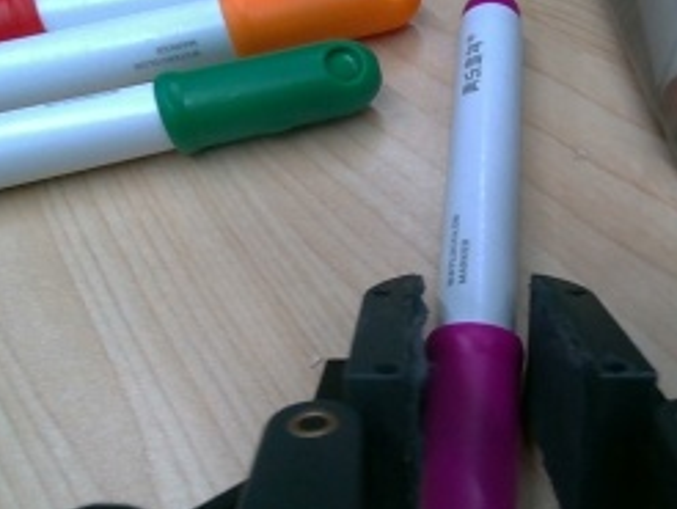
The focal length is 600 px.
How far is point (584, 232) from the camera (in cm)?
12.7
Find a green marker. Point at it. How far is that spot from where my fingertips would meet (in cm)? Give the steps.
Where the fingertips would meet: at (473, 318), depth ≈ 11.2 cm
Green marker: at (205, 108), depth ≈ 12.6 cm
Ahead = object depth − fingertip depth = 12.6 − 11.2 = 1.4 cm
Right of the fingertips ≈ -5.5 cm
Down from the fingertips ≈ -4.3 cm
Distance = √(ahead² + right² + down²) = √(1.4² + (-5.5)² + (-4.3)²) = 7.1 cm
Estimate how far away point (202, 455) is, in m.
0.106
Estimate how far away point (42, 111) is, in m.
0.124
